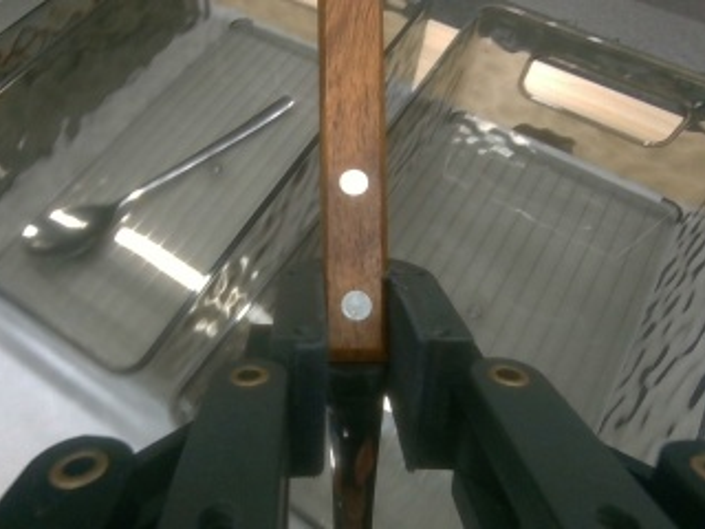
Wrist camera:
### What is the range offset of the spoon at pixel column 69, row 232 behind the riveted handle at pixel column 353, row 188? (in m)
It's 0.166 meters farther away.

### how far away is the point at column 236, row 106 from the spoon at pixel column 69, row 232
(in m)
Roughly 0.136 meters in a straight line.

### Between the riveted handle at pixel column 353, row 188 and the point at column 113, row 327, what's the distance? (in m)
0.206 meters or so.

